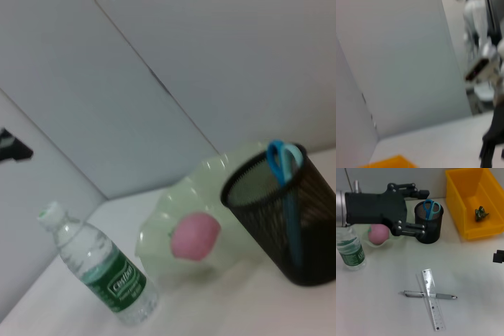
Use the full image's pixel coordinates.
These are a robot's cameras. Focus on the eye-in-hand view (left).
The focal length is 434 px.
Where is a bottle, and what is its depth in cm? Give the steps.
Location: (106, 276)
Endpoints: (45, 210), (149, 313)
Apparent span = sqrt((149 - 45)**2 + (313 - 210)**2) = 146 px
Real span ~ 17.5 cm
Distance = focal length * real span / apparent span = 434 * 17.5 / 146 = 52.0 cm
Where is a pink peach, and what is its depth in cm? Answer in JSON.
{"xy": [195, 236], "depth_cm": 49.2}
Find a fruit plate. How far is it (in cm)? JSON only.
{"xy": [227, 165], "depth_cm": 59.2}
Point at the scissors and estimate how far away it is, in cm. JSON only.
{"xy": [284, 162], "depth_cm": 37.5}
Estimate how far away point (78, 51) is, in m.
0.71
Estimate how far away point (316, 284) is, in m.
0.38
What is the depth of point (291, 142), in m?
0.57
